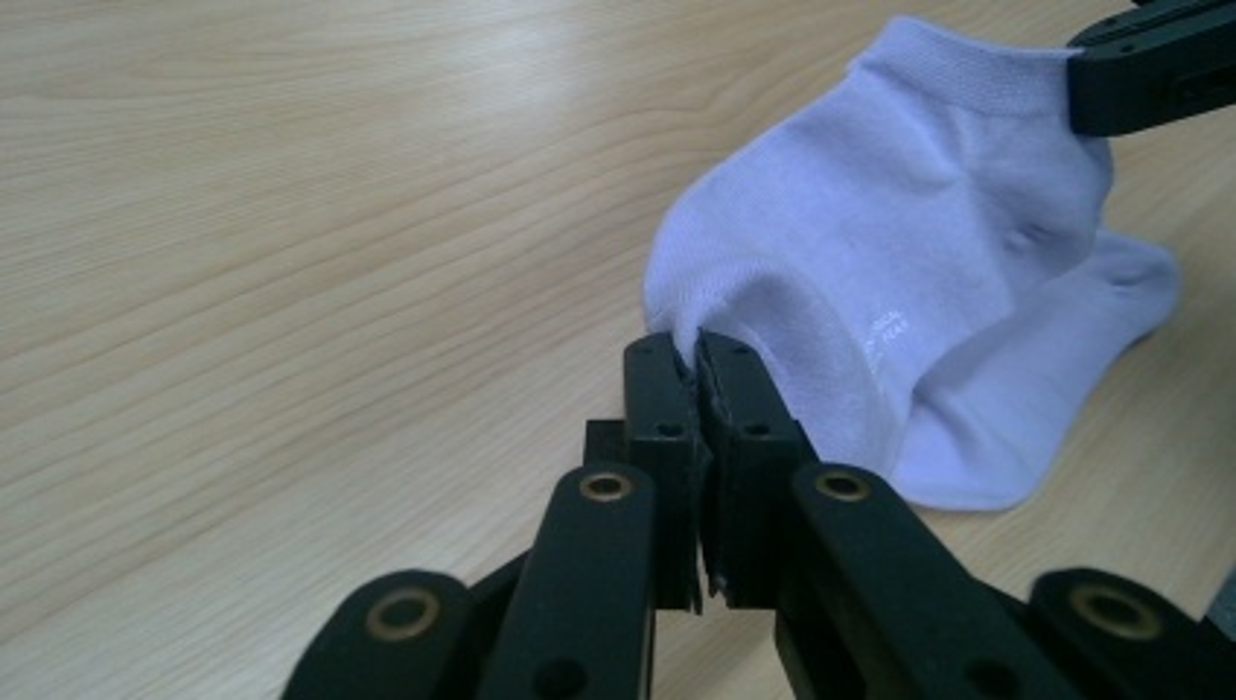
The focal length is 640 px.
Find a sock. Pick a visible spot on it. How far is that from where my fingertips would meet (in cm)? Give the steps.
Where the fingertips would meet: at (672, 392), depth ≈ 11.4 cm
Sock: at (864, 240), depth ≈ 16.2 cm
Ahead = object depth − fingertip depth = 16.2 − 11.4 = 4.8 cm
Right of the fingertips ≈ 5.4 cm
Down from the fingertips ≈ -3.6 cm
Distance = √(ahead² + right² + down²) = √(4.8² + 5.4² + (-3.6)²) = 8.1 cm
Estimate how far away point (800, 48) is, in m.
0.315
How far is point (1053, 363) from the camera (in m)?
0.233
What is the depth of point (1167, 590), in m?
0.196
